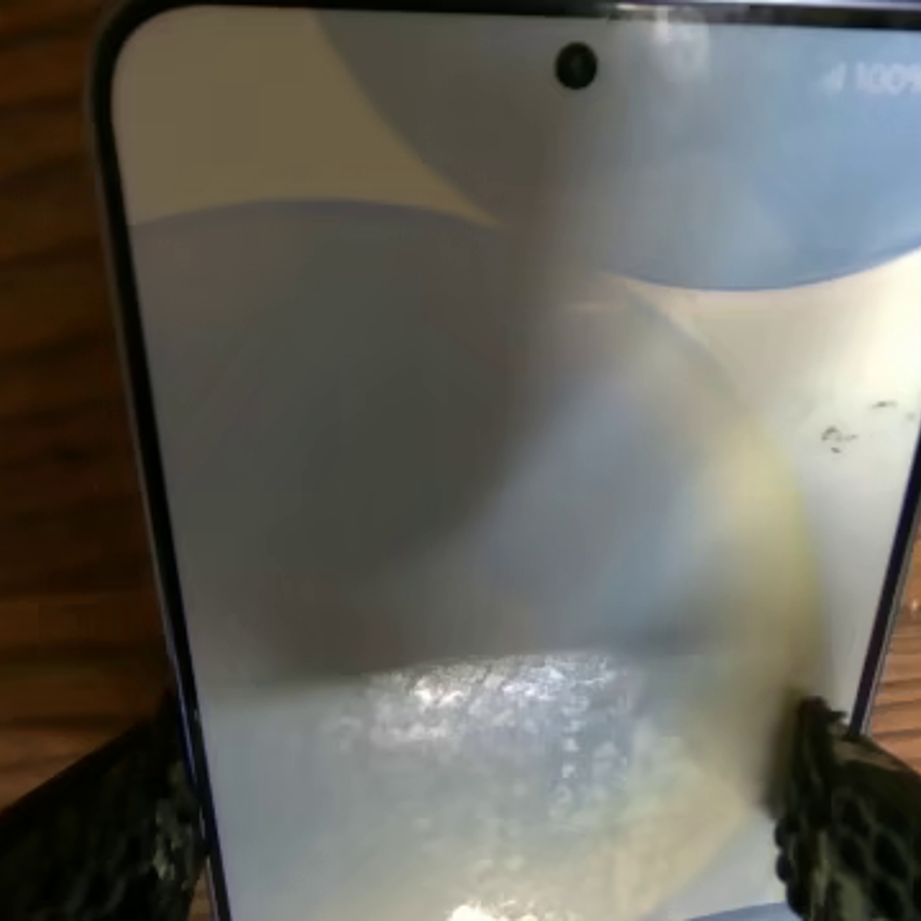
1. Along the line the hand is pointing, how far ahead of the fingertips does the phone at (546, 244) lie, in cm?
about 0.5 centimetres
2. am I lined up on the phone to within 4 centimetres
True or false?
false
